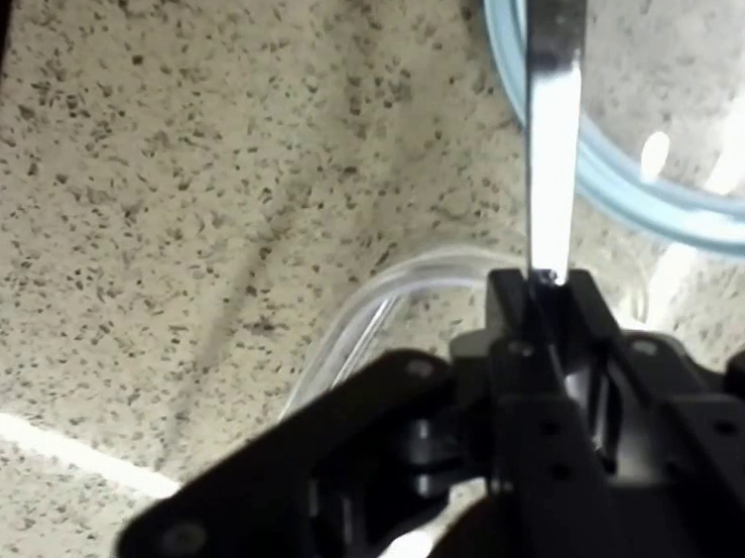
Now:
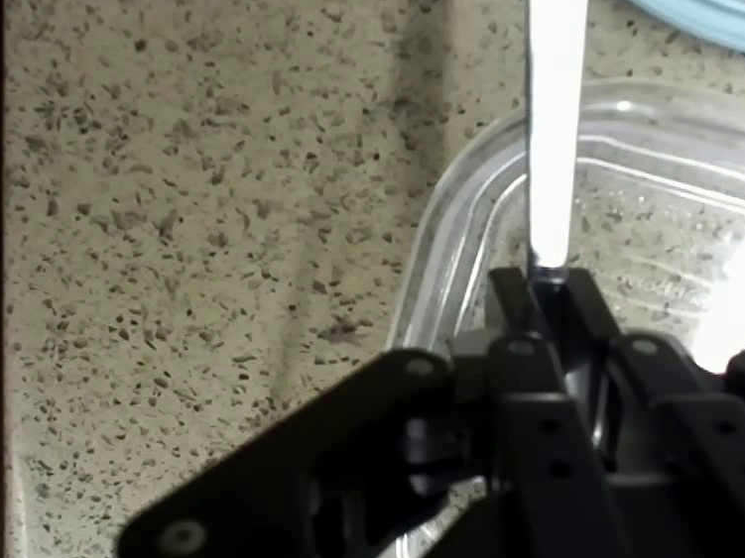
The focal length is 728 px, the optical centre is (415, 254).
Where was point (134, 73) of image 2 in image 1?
[127, 81]
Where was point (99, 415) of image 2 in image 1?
[46, 342]
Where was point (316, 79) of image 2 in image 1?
[285, 132]
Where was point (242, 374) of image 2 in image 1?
[174, 338]
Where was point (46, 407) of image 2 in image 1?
[0, 323]
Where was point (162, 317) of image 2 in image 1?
[115, 280]
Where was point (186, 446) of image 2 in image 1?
[116, 380]
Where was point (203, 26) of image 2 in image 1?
[197, 61]
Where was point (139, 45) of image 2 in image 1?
[136, 59]
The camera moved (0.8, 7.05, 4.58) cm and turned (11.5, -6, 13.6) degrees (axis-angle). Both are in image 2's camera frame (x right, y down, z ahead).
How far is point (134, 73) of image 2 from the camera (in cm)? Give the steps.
In image 1: (127, 81)
Lens distortion: small
With the camera's turn undone = (127, 81) rotated by (-11.5, 6, -13.6) degrees = (202, 292)
Disparity in y = 292 - 73 = 219 px
Pixels from centre = 292 - 254 = 38 px
Depth = (focal length * move down - pixels from centre * move ahead) / disparity = (728 * 7.05 - 38 * 4.58) / 219 = (5132.4 - 174.04) / 219 = 4958.36 / 219 = 22.6 cm
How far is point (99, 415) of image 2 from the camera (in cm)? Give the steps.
In image 1: (46, 342)
Lens distortion: small
With the camera's turn undone = (46, 342) rotated by (-11.5, 6, -13.6) degrees = (167, 565)
Disparity in y = 565 - 415 = 150 px
Pixels from centre = 565 - 254 = 311 px
Depth = (focal length * move down - pixels from centre * move ahead) / disparity = (728 * 7.05 - 311 * 4.58) / 150 = (5132.4 - 1424.38) / 150 = 3708.02 / 150 = 24.7 cm
